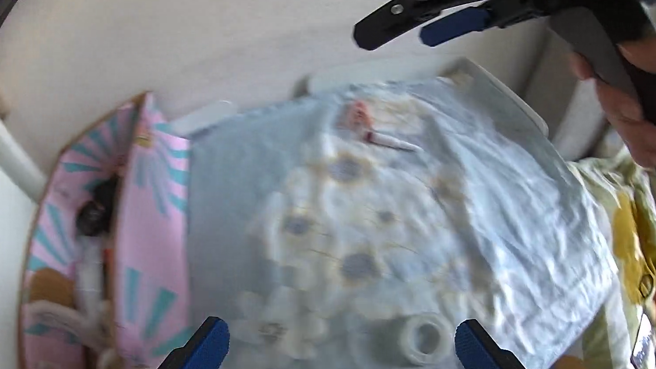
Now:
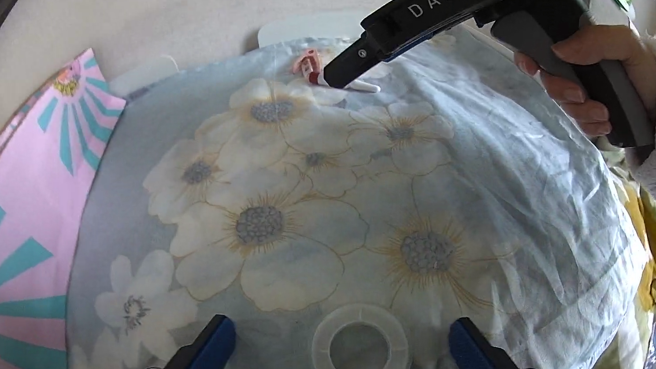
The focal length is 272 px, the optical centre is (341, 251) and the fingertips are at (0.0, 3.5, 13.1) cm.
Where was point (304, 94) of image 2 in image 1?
[363, 153]
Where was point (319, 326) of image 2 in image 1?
[404, 328]
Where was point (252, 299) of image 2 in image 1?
[361, 314]
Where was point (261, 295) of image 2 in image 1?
[366, 312]
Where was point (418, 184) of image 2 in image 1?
[452, 233]
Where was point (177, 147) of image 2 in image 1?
[270, 199]
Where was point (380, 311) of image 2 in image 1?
[436, 316]
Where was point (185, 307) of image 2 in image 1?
[316, 325]
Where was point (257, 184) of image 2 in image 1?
[349, 236]
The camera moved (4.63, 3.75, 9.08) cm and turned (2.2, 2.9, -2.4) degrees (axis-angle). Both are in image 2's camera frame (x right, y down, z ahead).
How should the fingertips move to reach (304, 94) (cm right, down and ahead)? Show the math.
In image 1: (363, 153)
Lens distortion: too large to triangulate
Depth ~ 20.7 cm
Right of the camera ~ -3.3 cm
Down from the camera ~ -13.8 cm
From the fingertips = (right, down, depth) - fingertips = (-3.3, -13.8, 20.7) - (0.0, 3.5, 13.1) = (-3.3, -17.3, 7.6) cm
Between the fingers? no
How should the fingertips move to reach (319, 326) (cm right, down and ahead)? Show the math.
In image 1: (404, 328)
Lens distortion: small
Corrected for the turn = (404, 328) rotated by (-2.2, -2.9, 2.4) degrees = (387, 341)
Shift in x = 387 - 319 = 68 px
Pixels from centre = 387 - 341 = 46 px
Depth = (focal length * move right - pixels from centre * move ahead) / shift = (272 * 4.63 - 46 * 9.08) / 68 = (1259.36 - 417.68) / 68 = 841.68 / 68 = 12.4 cm
Right of the camera = (x - centre x) * depth / focal length = (319 - 341) * 12.4 / 272 = -1.0 cm
Down from the camera = (y - centre y) * depth / focal length = (326 - 251) * 12.4 / 272 = 3.4 cm
From the fingertips = (right, down, depth) - fingertips = (-1.0, 3.4, 12.4) - (0.0, 3.5, 13.1) = (-1.0, -0.1, -0.7) cm
Between the fingers? yes
